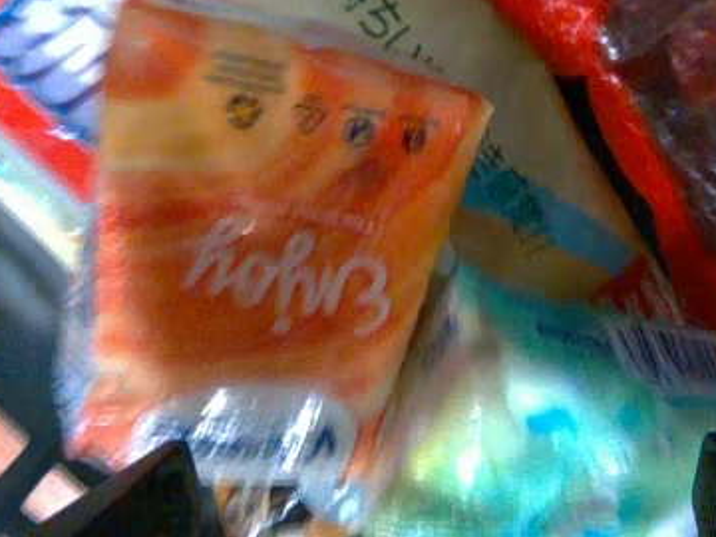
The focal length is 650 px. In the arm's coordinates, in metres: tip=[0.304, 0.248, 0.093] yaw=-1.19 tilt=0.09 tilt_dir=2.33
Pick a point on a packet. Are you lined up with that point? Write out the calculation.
Packet: pixel (561, 402)
Where the gripper would land: (448, 440)
Gap right in the picture: about 0.017 m
Gap up in the picture: about 0.006 m
Picture right, in the arm's axes = (cos(yaw), sin(yaw)) = (cos(-1.19), sin(-1.19)) = (0.372, -0.928)
Picture up, in the arm's axes = (-sin(yaw), cos(yaw)) = (0.928, 0.372)
Move = gap right * picture right + gap up * picture up = 0.017 * (0.372, -0.928) + 0.006 * (0.928, 0.372) = (0.012, -0.014) m
Target = tip + move = (0.304, 0.248) + (0.012, -0.014) = (0.316, 0.234) m
Length of the move = sqrt(0.012^2 + (-0.014)^2) = 0.018 m
Lined up (within 0.02 m)? 0.018 < 0.02, so yes
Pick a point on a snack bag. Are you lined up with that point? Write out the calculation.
Snack bag: pixel (287, 150)
Where the gripper would land: (448, 440)
Gap right in the picture: about -0.023 m
Gap up in the picture: about 0.046 m
Picture right, in the arm's axes = (cos(yaw), sin(yaw)) = (cos(-1.19), sin(-1.19)) = (0.372, -0.928)
Picture up, in the arm's axes = (-sin(yaw), cos(yaw)) = (0.928, 0.372)
Move = gap right * picture right + gap up * picture up = -0.023 * (0.372, -0.928) + 0.046 * (0.928, 0.372) = (0.034, 0.038) m
Target = tip + move = (0.304, 0.248) + (0.034, 0.038) = (0.338, 0.286) m
Length of the move = sqrt(0.034^2 + 0.038^2) = 0.051 m
Lined up (within 0.02 m)? 0.051 >= 0.02, so no
